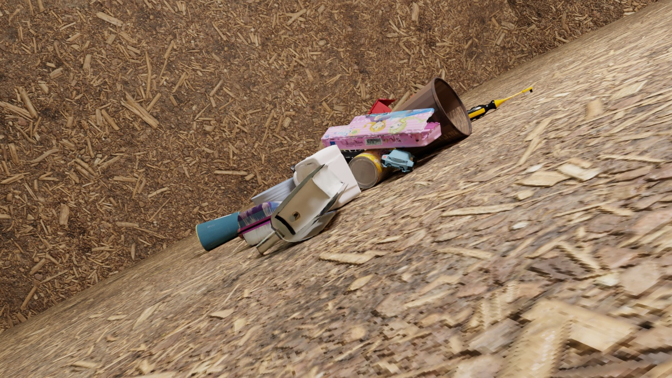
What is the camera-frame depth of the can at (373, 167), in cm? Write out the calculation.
Edges: (350, 169), (388, 151)
Physical size across the view ≈ 8.3 cm
Size in the image = √((388 - 350)² + (169 - 151)²) = 42 px
Focal length ≈ 480 px
Distance from the camera = focal length · physical size / size in the image = 480 · 8.3 / 42 = 94.9 cm
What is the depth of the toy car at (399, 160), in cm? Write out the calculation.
Edges: (381, 156), (414, 164)
Physical size across the view ≈ 6.2 cm
Size in the image = √((414 - 381)² + (164 - 156)²) = 34 px
Distance from the camera = focal length · physical size / size in the image = 480 · 6.2 / 34 = 87.5 cm
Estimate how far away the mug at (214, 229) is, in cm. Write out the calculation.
Edges: (198, 238), (238, 225)
Physical size across the view ≈ 11.5 cm
Size in the image = √((238 - 198)² + (238 - 225)²) = 42 px
Distance from the camera = focal length · physical size / size in the image = 480 · 11.5 / 42 = 131.4 cm
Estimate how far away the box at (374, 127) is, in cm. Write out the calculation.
Edges: (321, 138), (440, 127)
Physical size across the view ≈ 23.3 cm
Size in the image = √((440 - 321)² + (138 - 127)²) = 120 px
Distance from the camera = focal length · physical size / size in the image = 480 · 23.3 / 120 = 93.2 cm
